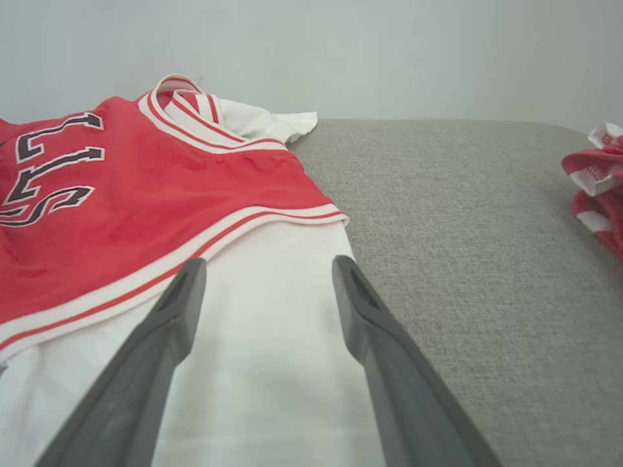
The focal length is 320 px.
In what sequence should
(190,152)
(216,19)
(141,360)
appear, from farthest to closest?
(216,19), (190,152), (141,360)

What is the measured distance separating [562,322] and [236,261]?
0.502ft

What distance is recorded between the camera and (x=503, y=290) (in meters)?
0.159

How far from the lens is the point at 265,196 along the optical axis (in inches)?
7.35

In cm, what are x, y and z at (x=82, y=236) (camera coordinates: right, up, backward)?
(-11.5, -0.1, -14.8)

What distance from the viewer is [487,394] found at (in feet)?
0.395

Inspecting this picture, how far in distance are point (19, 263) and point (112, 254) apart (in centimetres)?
4.3

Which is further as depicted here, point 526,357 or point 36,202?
point 36,202

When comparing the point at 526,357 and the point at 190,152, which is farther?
the point at 190,152

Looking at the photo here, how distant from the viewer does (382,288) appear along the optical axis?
0.154m

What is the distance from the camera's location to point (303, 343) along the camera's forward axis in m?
0.131

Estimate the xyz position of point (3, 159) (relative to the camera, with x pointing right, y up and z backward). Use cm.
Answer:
(-20.9, 5.2, -19.5)

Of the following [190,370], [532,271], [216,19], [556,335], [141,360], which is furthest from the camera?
[216,19]

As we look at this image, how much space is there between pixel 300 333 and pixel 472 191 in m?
0.164

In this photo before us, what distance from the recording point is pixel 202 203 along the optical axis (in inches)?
6.67

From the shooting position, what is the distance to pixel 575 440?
0.362 ft

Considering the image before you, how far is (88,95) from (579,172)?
596 mm

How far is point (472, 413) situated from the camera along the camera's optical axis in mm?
115

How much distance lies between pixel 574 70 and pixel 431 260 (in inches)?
20.12

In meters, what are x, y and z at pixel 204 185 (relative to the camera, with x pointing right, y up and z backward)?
(-0.065, 0.029, -0.188)

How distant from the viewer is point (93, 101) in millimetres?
472

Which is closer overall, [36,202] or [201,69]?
[36,202]

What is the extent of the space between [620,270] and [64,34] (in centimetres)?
64.1
